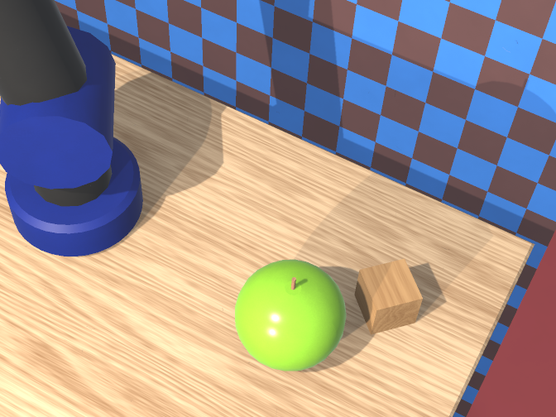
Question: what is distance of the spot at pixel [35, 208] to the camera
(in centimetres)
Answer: About 62.6 cm from the camera.

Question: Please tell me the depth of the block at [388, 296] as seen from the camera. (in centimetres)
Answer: I'd say 60.1 cm.

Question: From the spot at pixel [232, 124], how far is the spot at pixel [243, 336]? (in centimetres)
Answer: approx 20.4 cm

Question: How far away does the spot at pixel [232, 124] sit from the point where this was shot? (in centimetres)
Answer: Estimated at 72.2 cm.

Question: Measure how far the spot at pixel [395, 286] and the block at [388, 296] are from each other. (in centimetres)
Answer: About 0.9 cm.

